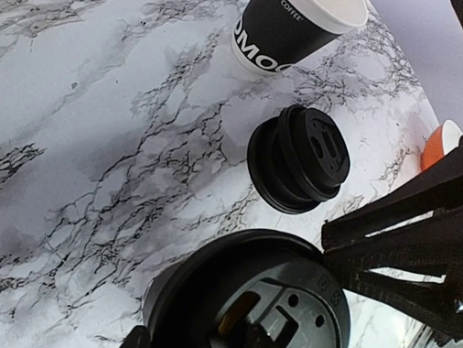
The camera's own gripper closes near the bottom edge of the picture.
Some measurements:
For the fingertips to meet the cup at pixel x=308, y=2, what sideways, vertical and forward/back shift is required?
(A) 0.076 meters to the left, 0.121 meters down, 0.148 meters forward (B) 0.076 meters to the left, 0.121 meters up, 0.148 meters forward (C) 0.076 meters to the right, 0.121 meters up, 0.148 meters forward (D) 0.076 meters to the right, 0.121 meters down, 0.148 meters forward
(C) 0.076 meters to the right, 0.121 meters up, 0.148 meters forward

